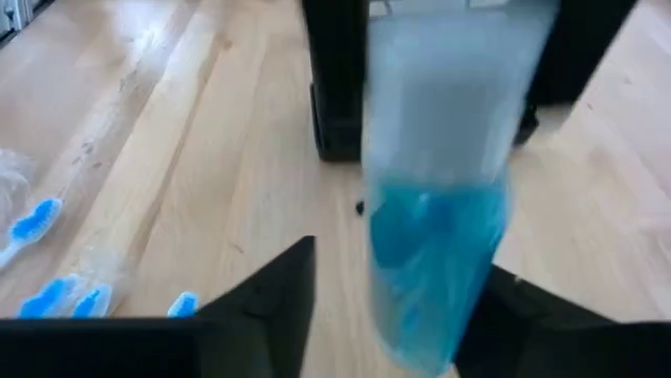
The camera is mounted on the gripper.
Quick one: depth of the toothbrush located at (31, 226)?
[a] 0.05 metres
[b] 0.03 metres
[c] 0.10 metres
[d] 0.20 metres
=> d
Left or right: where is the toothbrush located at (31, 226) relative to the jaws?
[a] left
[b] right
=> a
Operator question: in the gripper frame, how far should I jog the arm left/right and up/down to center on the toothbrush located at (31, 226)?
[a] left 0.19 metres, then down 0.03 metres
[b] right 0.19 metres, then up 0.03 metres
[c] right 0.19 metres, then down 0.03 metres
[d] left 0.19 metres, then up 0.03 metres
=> a
